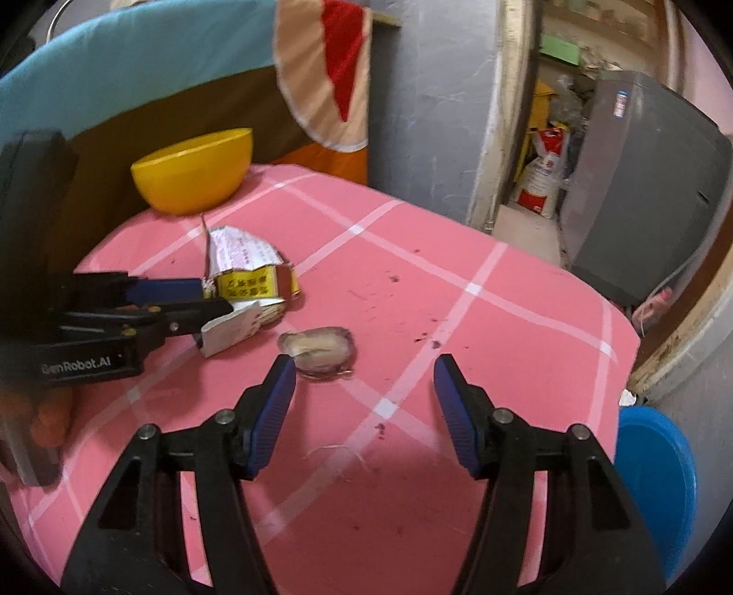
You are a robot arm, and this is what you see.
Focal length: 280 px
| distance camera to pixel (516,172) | 118.2 centimeters |
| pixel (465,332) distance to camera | 15.9 centimeters |
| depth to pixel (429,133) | 52.7 centimeters |
